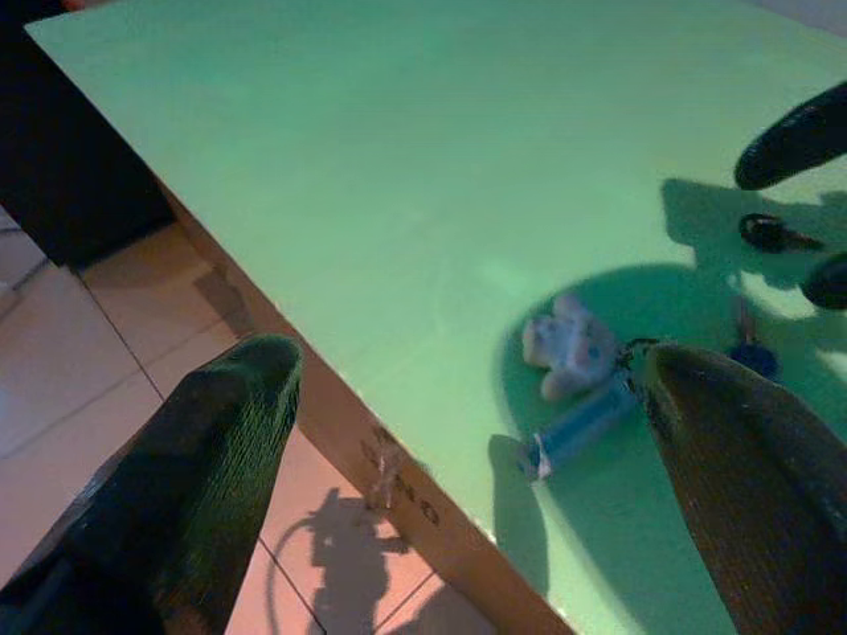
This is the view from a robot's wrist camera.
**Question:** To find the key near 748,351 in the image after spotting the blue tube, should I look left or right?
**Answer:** Right

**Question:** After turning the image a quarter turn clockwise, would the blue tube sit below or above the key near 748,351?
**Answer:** Above

